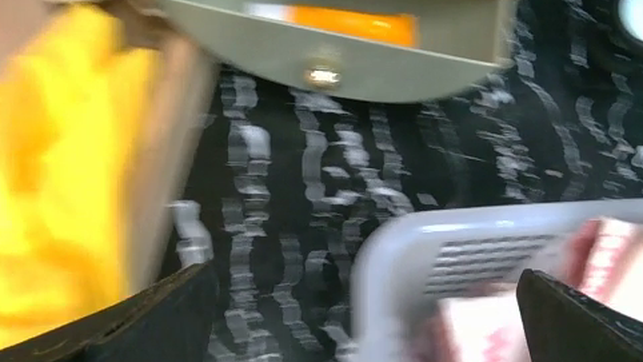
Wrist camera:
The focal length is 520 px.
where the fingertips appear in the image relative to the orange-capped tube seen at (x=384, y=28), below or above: below
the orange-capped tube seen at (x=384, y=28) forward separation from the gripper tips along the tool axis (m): 0.26
